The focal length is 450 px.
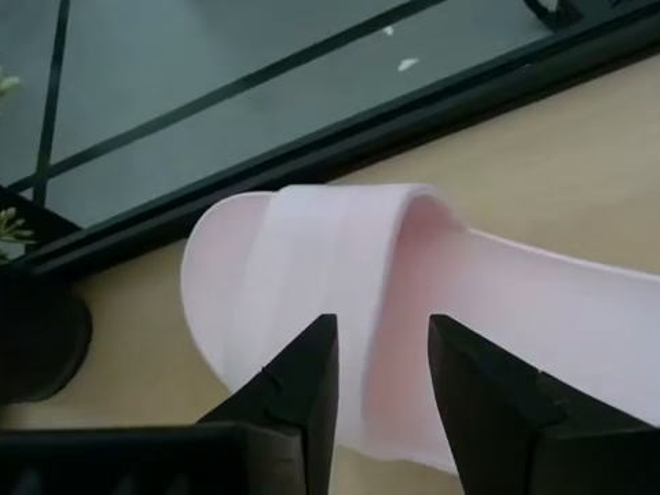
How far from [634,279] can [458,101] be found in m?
0.11

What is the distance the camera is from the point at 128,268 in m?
0.25

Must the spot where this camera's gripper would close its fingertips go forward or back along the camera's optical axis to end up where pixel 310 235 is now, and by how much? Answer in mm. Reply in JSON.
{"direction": "forward", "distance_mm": 51}

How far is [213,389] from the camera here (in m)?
0.20

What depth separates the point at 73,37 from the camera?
2.17 m

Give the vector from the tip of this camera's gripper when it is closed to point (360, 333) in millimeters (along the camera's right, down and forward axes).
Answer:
(-4, 5, 23)

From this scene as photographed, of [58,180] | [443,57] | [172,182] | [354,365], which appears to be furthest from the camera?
[58,180]

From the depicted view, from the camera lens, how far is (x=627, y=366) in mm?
130

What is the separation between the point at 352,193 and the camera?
0.16m

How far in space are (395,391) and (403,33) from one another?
146.9cm

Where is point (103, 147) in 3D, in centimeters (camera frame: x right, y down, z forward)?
(-86.5, -38.1, 172.0)

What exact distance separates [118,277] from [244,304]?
0.402ft

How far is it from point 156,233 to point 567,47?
0.22m

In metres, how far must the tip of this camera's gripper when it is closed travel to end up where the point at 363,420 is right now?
0.03

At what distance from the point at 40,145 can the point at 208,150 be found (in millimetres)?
888

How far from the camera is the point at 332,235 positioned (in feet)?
0.51

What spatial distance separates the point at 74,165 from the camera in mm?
1743

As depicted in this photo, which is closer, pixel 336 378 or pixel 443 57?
pixel 336 378

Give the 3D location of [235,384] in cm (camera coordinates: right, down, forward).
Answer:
(-3.6, 5.2, 16.9)

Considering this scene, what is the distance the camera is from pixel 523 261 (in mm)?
154

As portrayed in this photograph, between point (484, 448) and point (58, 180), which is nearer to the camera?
point (484, 448)

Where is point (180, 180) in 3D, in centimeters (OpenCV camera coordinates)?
(-49.4, -22.1, 149.0)

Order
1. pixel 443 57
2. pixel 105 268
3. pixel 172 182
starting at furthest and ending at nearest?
pixel 172 182 → pixel 443 57 → pixel 105 268

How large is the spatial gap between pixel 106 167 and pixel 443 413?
1825 millimetres

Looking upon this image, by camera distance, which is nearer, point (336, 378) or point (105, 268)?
point (336, 378)

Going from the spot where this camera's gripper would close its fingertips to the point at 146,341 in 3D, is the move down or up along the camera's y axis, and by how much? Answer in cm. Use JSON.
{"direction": "down", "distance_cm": 2.8}

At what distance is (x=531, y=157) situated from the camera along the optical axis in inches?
7.67
